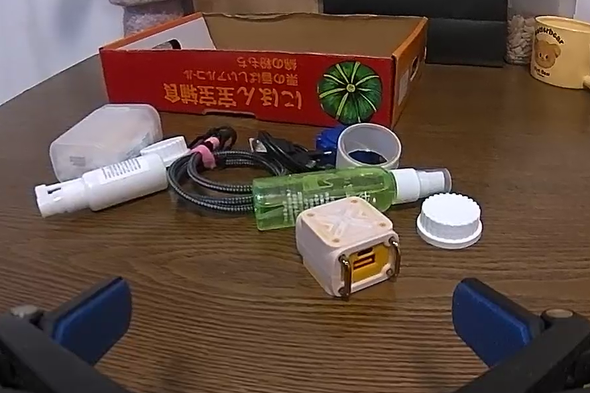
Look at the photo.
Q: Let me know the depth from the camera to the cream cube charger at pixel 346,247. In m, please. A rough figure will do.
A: I'd say 0.24 m.
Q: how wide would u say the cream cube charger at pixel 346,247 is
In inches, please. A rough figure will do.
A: Around 2 in across.
